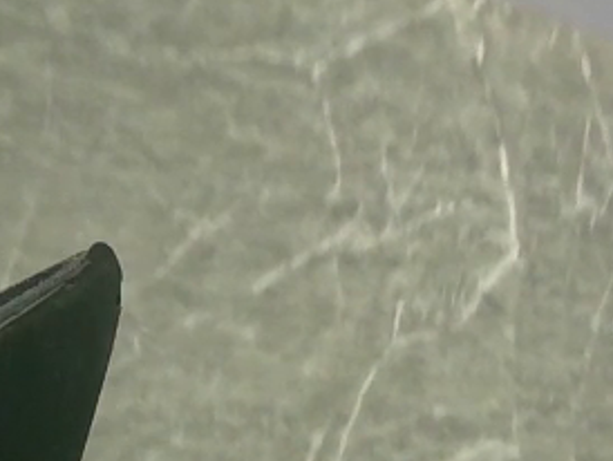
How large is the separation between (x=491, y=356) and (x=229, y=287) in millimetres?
156

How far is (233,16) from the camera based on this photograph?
1.968 feet

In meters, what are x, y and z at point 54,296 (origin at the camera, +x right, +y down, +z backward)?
(-0.035, 0.009, -0.128)

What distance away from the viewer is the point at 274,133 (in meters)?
0.551

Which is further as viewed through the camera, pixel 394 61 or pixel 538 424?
pixel 394 61

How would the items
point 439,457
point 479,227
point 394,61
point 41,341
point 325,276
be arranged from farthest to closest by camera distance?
point 394,61 > point 479,227 > point 325,276 > point 439,457 > point 41,341

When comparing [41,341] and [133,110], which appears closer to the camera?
[41,341]

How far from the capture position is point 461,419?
0.478m

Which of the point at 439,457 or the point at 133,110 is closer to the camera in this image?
the point at 439,457

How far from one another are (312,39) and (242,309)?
225 millimetres

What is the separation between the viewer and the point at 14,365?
0.380 feet

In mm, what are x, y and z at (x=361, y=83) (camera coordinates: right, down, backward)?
(39, -101, -601)

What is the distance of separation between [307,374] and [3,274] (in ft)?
0.523

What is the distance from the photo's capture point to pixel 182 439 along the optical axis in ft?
1.406

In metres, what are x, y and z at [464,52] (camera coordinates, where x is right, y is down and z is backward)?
(0.121, -0.136, -0.655)

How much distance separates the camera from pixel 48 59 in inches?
20.92

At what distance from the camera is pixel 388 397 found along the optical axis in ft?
1.551

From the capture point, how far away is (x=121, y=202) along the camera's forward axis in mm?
491

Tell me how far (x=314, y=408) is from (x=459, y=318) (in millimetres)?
111

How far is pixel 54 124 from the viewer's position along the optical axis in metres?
0.507

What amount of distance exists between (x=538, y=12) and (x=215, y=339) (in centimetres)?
42.4

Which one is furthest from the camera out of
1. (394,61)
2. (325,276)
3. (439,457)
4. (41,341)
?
(394,61)

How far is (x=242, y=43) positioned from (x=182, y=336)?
22.2cm
